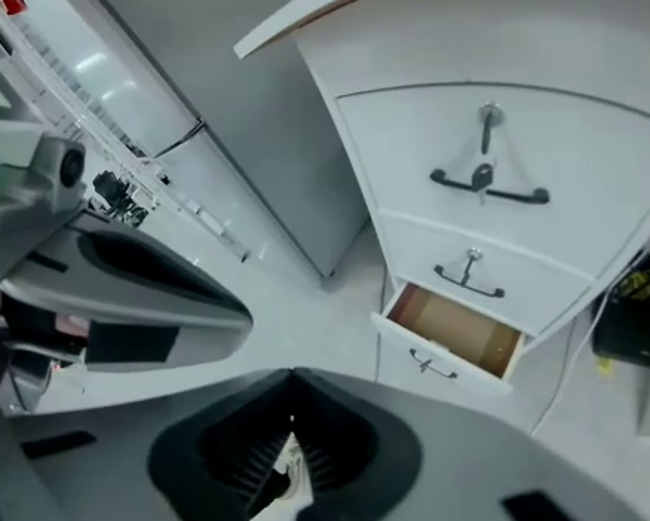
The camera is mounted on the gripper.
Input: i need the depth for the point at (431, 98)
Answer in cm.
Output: I'd say 15.0 centimetres.
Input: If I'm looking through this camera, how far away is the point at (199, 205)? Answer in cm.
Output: About 81.1 centimetres from the camera.
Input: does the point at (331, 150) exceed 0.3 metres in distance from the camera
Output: Yes.
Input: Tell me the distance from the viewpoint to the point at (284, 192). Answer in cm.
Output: Its depth is about 54.8 centimetres.
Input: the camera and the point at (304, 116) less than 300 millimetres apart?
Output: No.
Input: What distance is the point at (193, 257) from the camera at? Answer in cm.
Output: It's about 131.6 centimetres away.
